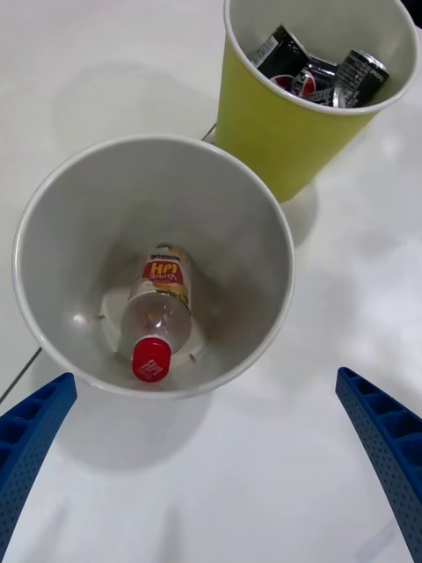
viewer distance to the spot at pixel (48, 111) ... 52.2 cm.
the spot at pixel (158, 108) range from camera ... 55.2 cm.
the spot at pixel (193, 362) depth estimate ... 42.7 cm.
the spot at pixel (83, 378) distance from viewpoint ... 22.3 cm.
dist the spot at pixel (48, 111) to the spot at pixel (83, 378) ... 47.0 cm.
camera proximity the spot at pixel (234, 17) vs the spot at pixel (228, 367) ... The spot at pixel (228, 367).
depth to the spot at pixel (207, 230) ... 38.1 cm.
